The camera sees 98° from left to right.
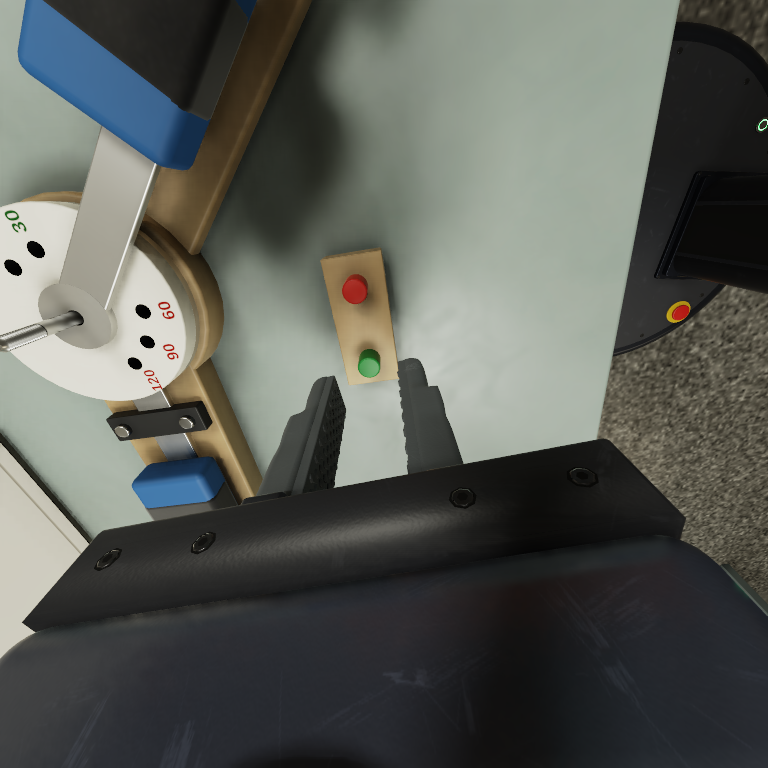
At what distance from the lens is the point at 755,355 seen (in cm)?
105.2

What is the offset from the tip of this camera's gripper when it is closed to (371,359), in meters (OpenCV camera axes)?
(0.000, -0.014, 0.016)

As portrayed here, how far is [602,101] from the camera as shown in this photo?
0.471ft

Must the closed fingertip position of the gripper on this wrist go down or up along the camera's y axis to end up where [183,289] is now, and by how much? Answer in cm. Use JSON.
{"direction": "up", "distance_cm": 4.5}

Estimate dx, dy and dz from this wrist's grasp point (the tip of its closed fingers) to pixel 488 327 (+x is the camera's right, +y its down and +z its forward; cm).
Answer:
(6.6, -3.4, 3.5)

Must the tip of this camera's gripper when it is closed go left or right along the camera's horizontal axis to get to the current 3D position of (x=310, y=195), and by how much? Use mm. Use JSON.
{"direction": "left", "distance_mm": 29}

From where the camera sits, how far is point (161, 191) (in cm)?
15.0

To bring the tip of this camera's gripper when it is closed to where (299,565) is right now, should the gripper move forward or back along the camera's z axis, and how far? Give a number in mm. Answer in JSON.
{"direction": "back", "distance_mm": 101}

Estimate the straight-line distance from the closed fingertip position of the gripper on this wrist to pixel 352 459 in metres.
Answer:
0.098

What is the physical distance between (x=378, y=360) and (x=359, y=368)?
0.011 metres

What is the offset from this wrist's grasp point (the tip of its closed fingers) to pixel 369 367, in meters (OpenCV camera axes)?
(-0.001, -0.010, 0.018)

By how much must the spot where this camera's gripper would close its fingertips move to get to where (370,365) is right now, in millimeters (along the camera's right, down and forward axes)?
(-1, -11, 18)

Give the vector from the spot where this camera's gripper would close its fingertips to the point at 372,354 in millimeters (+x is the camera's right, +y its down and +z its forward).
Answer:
(0, -17, 20)

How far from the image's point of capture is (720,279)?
22.55 inches

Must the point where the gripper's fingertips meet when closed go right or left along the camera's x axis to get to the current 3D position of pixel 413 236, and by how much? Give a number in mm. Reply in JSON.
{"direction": "right", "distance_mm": 21}

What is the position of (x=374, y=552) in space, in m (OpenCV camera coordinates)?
(-0.002, 0.027, 0.054)

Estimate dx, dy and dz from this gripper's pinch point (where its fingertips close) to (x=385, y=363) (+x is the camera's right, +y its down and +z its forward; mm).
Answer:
(7, -13, 30)

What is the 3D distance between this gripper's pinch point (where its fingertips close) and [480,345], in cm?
7.9

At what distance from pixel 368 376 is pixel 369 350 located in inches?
0.58
